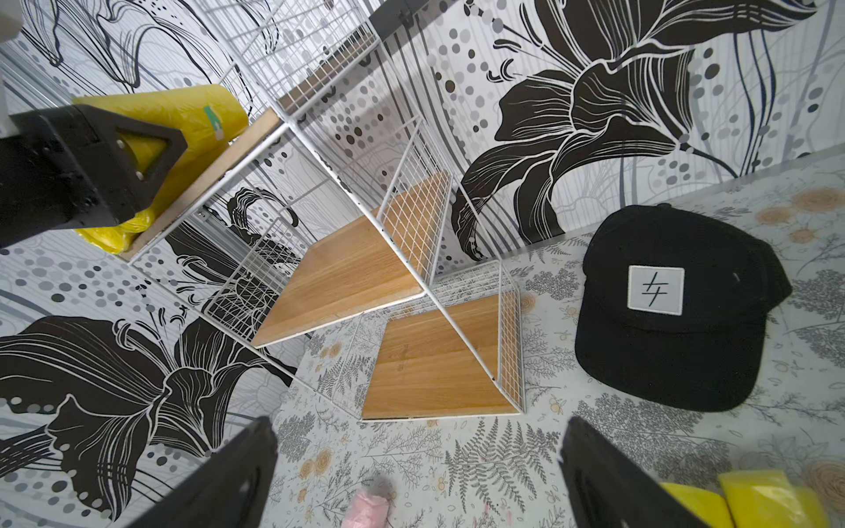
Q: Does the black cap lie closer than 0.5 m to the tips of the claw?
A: Yep.
